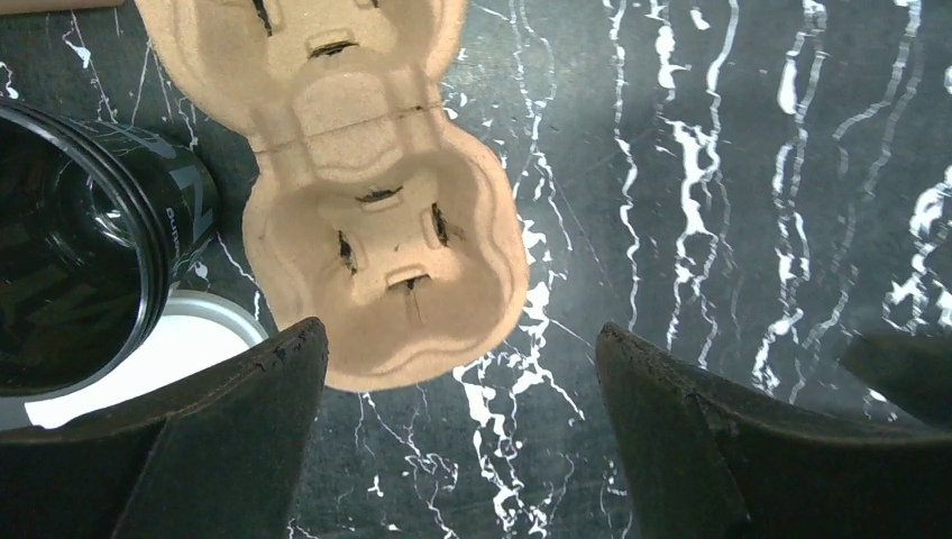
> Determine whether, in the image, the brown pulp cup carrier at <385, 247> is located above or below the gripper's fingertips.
above
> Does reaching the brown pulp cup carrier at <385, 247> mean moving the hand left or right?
left
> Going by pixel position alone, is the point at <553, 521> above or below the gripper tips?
below
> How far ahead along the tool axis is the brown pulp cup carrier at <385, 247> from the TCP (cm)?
7.7
